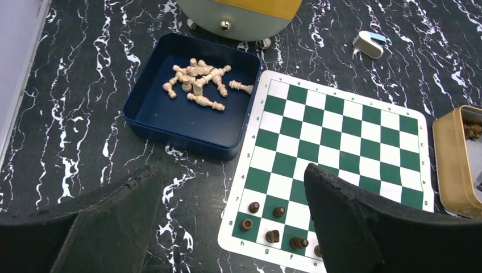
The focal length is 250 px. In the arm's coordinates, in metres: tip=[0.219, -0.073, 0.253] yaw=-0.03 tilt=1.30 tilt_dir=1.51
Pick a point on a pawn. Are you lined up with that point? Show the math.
Pawn: at (235, 85)
Spot straight below the gripper: (218, 216)
Error right in the picture ≈ 0.023 m
Error up in the picture ≈ 0.227 m
Picture right, in the arm's axes = (cos(yaw), sin(yaw)) = (cos(-0.03), sin(-0.03)) = (1.000, -0.030)
Picture up, in the arm's axes = (-sin(yaw), cos(yaw)) = (0.030, 1.000)
Move = error right · picture right + error up · picture up = 0.023 · (1.000, -0.030) + 0.227 · (0.030, 1.000) = (0.030, 0.226) m
Target = tip + move = (0.219, -0.073) + (0.030, 0.226) = (0.249, 0.153) m
Distance to move = √(0.030² + 0.226²) = 0.228 m
Lined up (within 0.02 m)? 0.228 ≥ 0.02, so no
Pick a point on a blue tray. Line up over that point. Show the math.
Blue tray: at (181, 124)
Spot straight below the gripper: (218, 216)
Error right in the picture ≈ -0.067 m
Error up in the picture ≈ 0.150 m
Picture right, in the arm's axes = (cos(yaw), sin(yaw)) = (cos(-0.03), sin(-0.03)) = (1.000, -0.030)
Picture up, in the arm's axes = (-sin(yaw), cos(yaw)) = (0.030, 1.000)
Move = error right · picture right + error up · picture up = -0.067 · (1.000, -0.030) + 0.150 · (0.030, 1.000) = (-0.062, 0.152) m
Target = tip + move = (0.219, -0.073) + (-0.062, 0.152) = (0.157, 0.079) m
Distance to move = √((-0.062)² + 0.152²) = 0.164 m
Already lined up (within 0.02 m)? 0.164 ≥ 0.02, so no
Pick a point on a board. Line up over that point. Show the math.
Board: at (328, 127)
Spot straight below the gripper: (218, 216)
Error right in the picture ≈ 0.196 m
Error up in the picture ≈ 0.157 m
Picture right, in the arm's axes = (cos(yaw), sin(yaw)) = (cos(-0.03), sin(-0.03)) = (1.000, -0.030)
Picture up, in the arm's axes = (-sin(yaw), cos(yaw)) = (0.030, 1.000)
Move = error right · picture right + error up · picture up = 0.196 · (1.000, -0.030) + 0.157 · (0.030, 1.000) = (0.201, 0.151) m
Target = tip + move = (0.219, -0.073) + (0.201, 0.151) = (0.420, 0.078) m
Distance to move = √(0.201² + 0.151²) = 0.251 m
Already lined up (within 0.02 m)? 0.251 ≥ 0.02, so no
